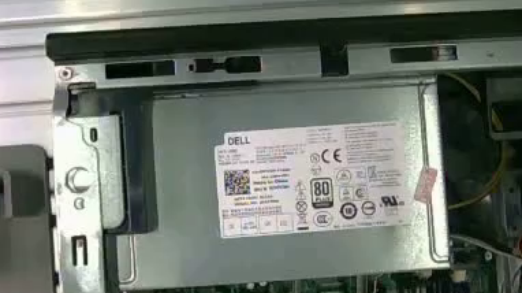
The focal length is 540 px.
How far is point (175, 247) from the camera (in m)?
0.218
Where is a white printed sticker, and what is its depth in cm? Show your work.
Position in the image: (316, 178)
Edges: (218, 186), (403, 172)
Span in the image = √((403 - 218)² + (186 - 172)²) = 186 px
Real span ≈ 7.6 cm
Distance from the camera = focal length × real span / span in the image = 540 × 7.6 / 186 = 22.1 cm
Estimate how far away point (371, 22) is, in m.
0.210
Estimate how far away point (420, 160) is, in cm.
22.2
